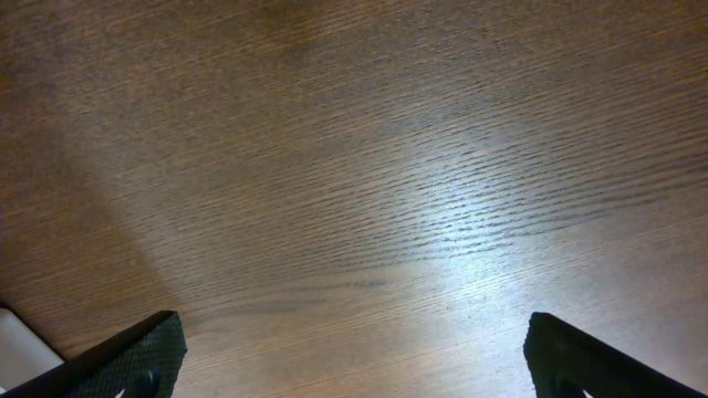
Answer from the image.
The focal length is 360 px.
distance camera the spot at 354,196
It's about 17.1 cm away.
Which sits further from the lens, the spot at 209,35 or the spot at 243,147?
The spot at 243,147 is further away.
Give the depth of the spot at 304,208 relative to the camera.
It's about 17.2 cm away.
